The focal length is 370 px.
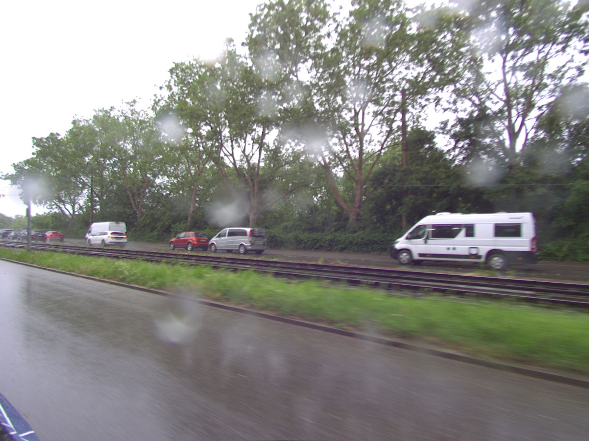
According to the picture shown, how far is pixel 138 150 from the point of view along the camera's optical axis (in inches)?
1838

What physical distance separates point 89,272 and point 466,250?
49.3 feet

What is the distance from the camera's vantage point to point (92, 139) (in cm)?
4256

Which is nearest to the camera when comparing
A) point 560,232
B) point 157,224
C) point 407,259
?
point 407,259

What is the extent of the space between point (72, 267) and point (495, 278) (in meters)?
13.1

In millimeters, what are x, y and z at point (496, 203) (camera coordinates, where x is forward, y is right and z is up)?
(22575, 12260, 1009)

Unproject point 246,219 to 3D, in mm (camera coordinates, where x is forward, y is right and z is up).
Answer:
(39609, -5177, 113)

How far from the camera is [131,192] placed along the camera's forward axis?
52822 millimetres

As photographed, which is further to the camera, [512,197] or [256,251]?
[256,251]

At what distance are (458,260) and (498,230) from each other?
2067 millimetres

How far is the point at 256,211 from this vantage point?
34899mm

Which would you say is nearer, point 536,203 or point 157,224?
point 536,203

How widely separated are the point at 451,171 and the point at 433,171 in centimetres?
110

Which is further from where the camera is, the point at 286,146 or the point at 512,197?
the point at 286,146

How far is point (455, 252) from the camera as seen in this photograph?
1689 cm

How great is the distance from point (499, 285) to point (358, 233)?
17925 mm

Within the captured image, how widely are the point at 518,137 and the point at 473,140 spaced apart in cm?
306

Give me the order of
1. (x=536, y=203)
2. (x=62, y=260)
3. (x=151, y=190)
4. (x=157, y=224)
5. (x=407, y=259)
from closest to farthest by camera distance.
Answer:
1. (x=62, y=260)
2. (x=407, y=259)
3. (x=536, y=203)
4. (x=157, y=224)
5. (x=151, y=190)

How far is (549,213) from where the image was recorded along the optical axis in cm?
2259

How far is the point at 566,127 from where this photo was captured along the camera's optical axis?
28.4 meters

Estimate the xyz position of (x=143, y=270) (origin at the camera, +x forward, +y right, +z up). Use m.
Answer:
(9.85, -4.08, -1.31)

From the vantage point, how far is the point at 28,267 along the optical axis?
46.2ft

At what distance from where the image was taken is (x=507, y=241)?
15740mm
